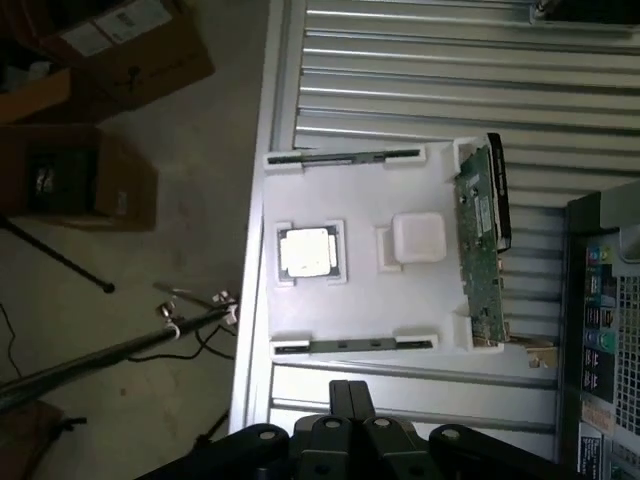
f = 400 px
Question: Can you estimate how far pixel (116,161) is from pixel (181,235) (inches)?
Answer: ~12.4 inches

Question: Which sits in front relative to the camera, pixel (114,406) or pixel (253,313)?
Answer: pixel (253,313)

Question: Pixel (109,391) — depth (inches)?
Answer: ~48.2 inches

